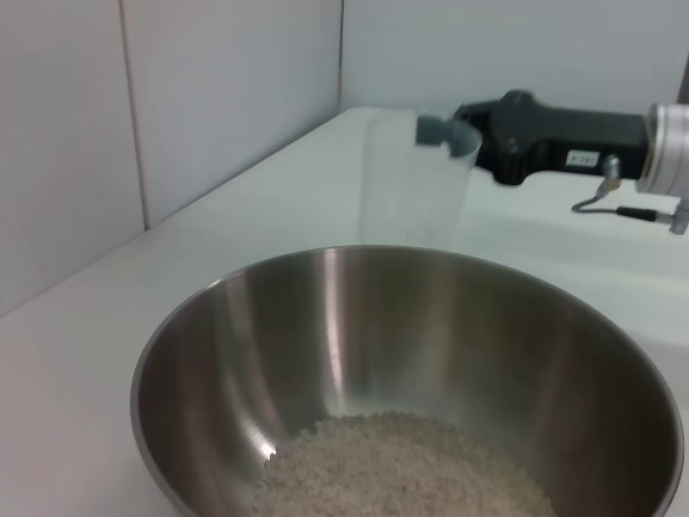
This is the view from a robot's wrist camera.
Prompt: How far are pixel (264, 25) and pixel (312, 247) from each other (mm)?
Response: Approx. 245mm

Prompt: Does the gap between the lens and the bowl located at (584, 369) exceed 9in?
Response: Yes

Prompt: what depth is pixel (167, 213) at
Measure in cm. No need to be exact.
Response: Approx. 62cm

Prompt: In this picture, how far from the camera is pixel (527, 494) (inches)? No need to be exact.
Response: Approx. 14in

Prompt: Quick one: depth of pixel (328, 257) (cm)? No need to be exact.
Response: Approx. 40cm

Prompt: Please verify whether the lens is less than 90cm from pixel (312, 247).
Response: Yes

